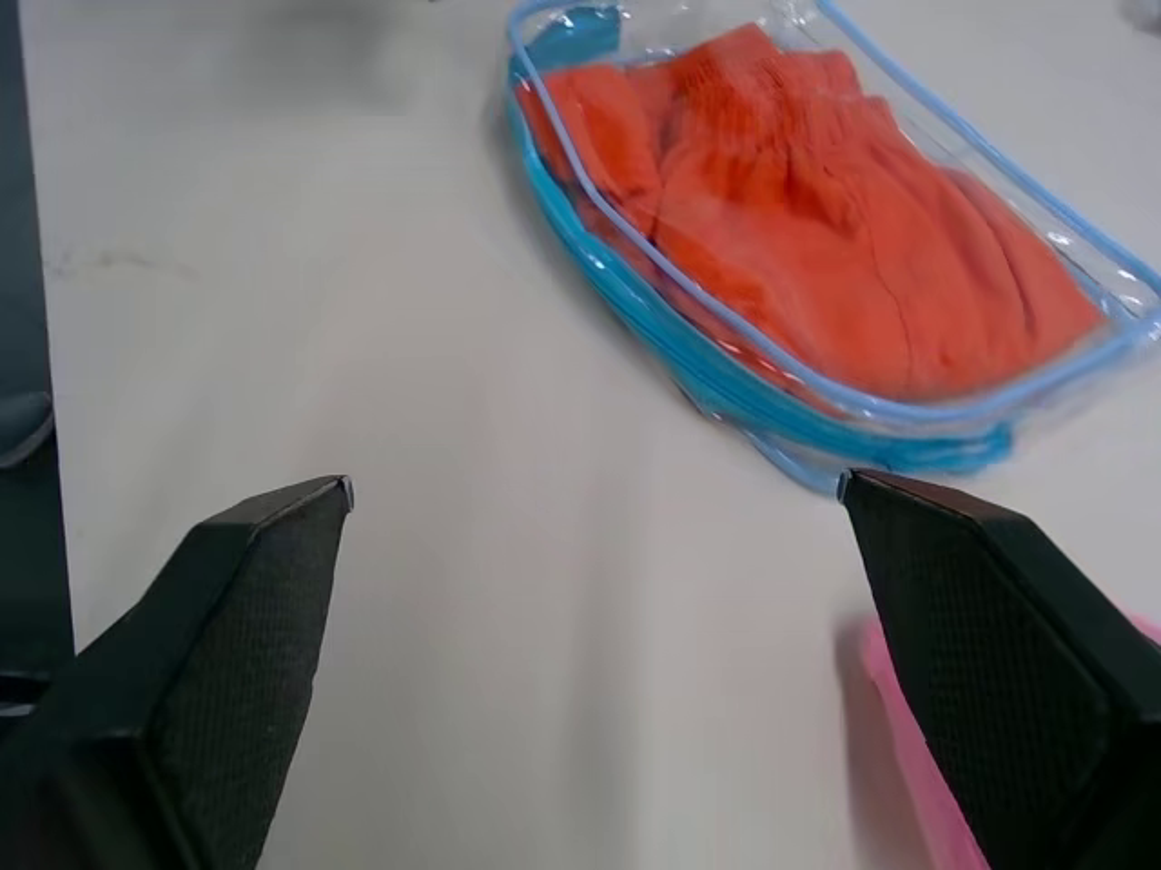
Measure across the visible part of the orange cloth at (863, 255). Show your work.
True span ~ 19.5 cm
Opposite edges: (657, 64), (999, 381)
Span in pixels = sqrt((999 - 657)**2 + (381 - 64)**2) = 466 px
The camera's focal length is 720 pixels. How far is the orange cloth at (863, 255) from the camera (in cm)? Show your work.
Distance = focal length * true span / span in pixels = 720 * 19.5 / 466 = 30.1 cm
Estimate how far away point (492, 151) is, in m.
0.304
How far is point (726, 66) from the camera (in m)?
0.309
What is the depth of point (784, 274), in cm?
24.9
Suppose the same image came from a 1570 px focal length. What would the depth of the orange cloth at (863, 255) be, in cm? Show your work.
Distance = focal length * true span / span in pixels = 1570 * 19.5 / 466 = 65.7 cm
